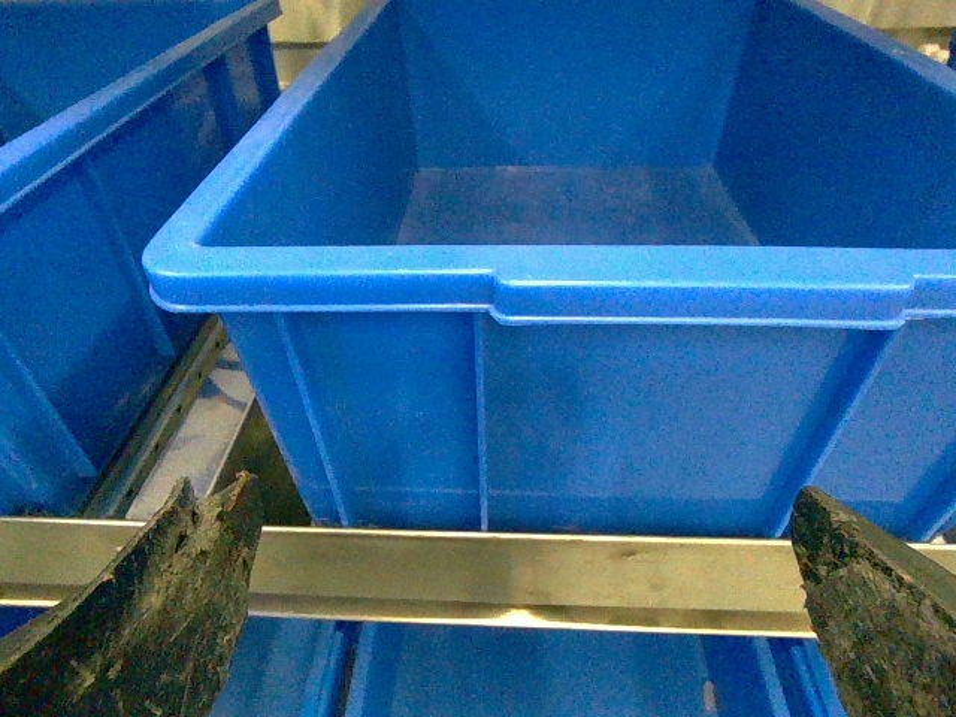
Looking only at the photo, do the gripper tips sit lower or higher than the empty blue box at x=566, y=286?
Lower

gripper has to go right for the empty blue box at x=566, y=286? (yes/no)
Yes

